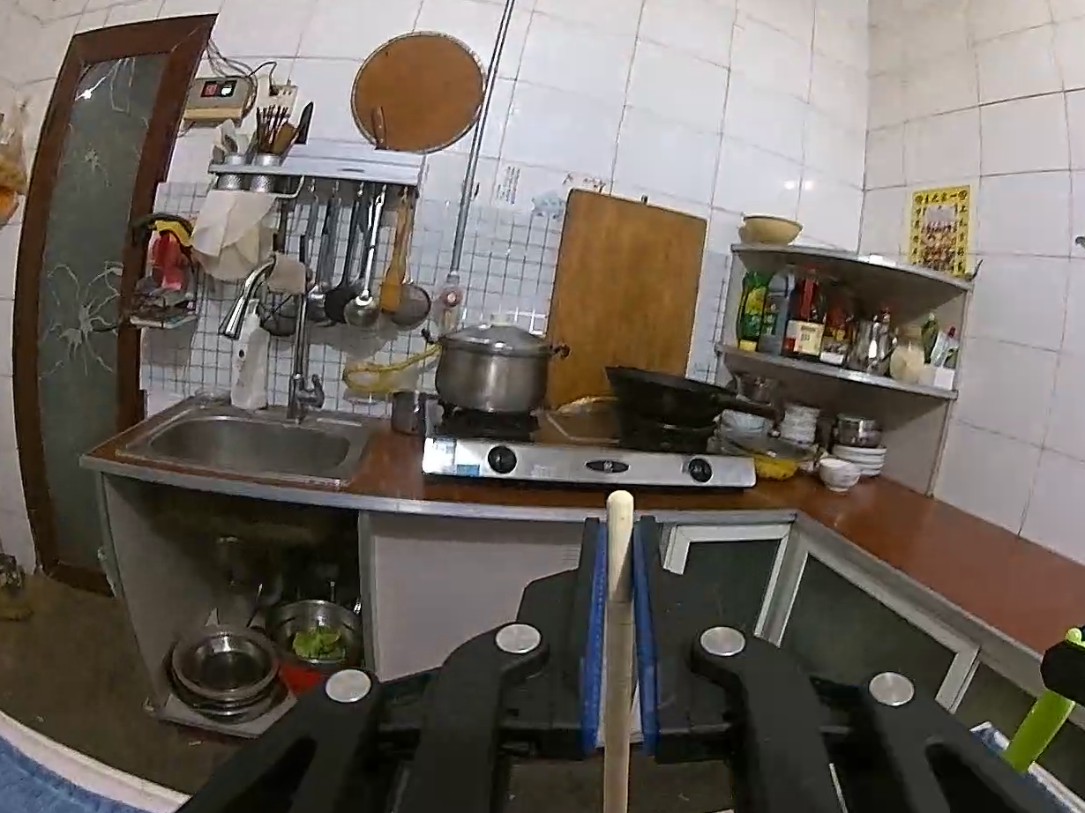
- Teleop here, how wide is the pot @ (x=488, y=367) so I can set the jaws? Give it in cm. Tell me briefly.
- About 23.7 cm across.
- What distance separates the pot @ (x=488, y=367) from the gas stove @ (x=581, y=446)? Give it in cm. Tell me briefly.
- Around 24.7 cm, point to point.
